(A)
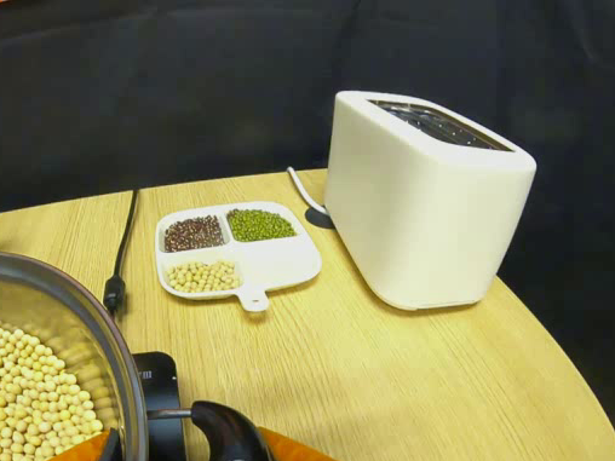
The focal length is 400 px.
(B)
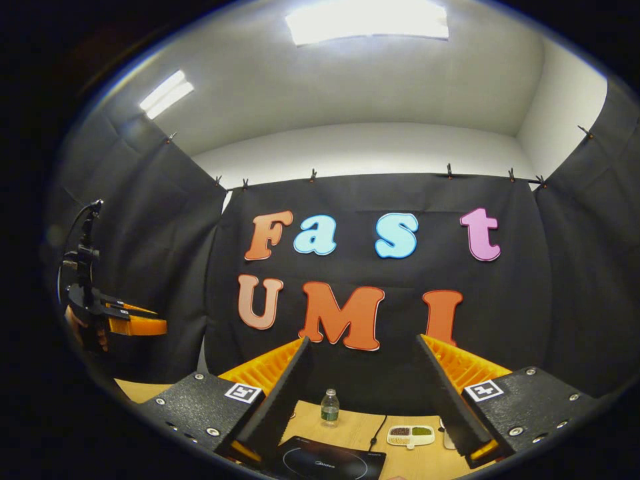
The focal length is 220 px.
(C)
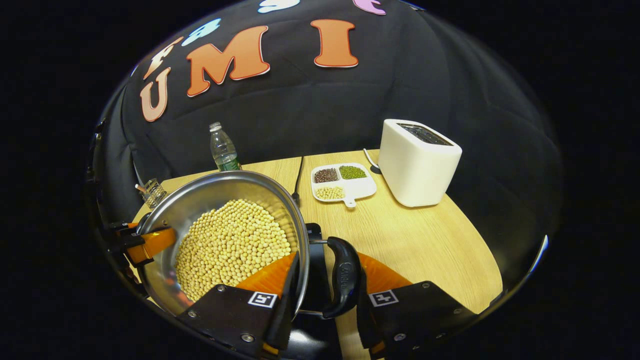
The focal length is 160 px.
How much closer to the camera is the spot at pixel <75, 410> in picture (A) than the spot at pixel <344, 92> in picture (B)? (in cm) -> 205.9 cm
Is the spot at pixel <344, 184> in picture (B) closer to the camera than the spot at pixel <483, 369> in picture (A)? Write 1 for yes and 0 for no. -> 0
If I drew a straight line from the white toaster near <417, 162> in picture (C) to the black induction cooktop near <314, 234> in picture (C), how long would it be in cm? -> 21.3 cm
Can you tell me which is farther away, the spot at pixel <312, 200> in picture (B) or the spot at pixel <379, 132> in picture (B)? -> the spot at pixel <379, 132> in picture (B)
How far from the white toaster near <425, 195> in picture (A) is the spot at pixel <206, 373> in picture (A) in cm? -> 20.4 cm
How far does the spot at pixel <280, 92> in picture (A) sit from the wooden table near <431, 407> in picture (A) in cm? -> 50.7 cm
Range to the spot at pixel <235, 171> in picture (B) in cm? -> 299.1 cm
